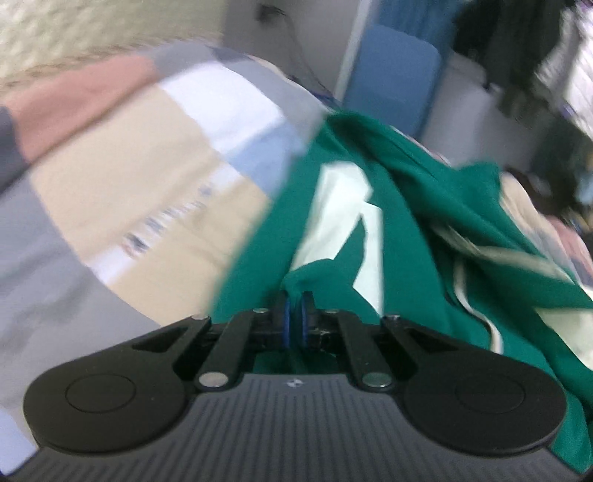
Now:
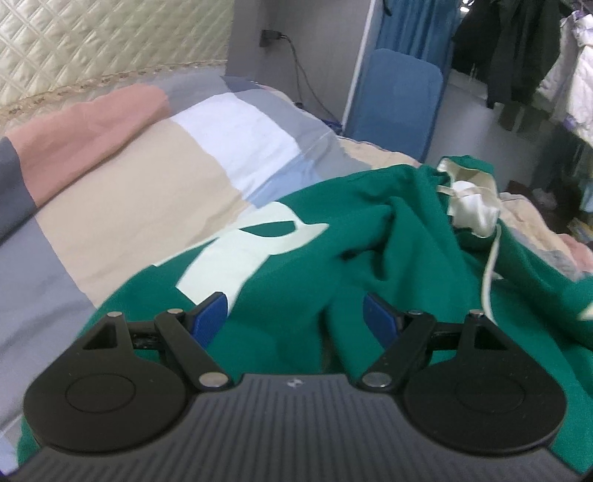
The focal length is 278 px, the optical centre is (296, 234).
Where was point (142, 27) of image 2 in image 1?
[136, 2]
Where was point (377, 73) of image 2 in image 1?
[372, 50]
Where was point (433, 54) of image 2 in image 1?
[432, 35]
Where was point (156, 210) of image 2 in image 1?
[137, 166]
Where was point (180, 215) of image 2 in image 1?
[159, 171]
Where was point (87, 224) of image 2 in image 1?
[72, 179]
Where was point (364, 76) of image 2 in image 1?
[359, 52]
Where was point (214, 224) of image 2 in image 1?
[191, 180]
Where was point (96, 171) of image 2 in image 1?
[83, 132]
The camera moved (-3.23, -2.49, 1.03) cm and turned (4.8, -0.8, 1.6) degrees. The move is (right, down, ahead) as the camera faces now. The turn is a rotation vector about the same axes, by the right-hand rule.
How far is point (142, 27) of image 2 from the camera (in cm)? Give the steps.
Match in image 1: (136, 2)
Lens distortion: too large to triangulate
Depth ≈ 44.9 cm
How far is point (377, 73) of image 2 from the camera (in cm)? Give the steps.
Match in image 1: (372, 50)
Lens distortion: too large to triangulate
Depth ≈ 112.3 cm
